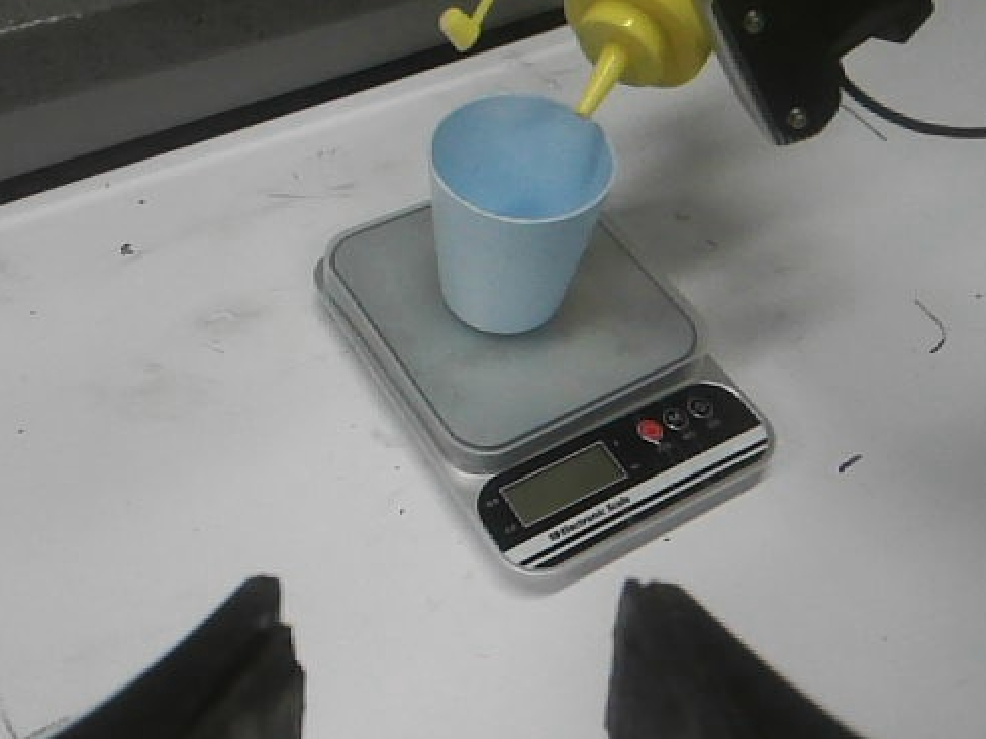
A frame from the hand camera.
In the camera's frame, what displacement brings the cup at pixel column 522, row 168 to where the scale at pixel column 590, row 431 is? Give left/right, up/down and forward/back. Right: 3.1 cm, down: 11.5 cm and forward: 0.3 cm
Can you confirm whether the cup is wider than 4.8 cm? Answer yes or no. Yes
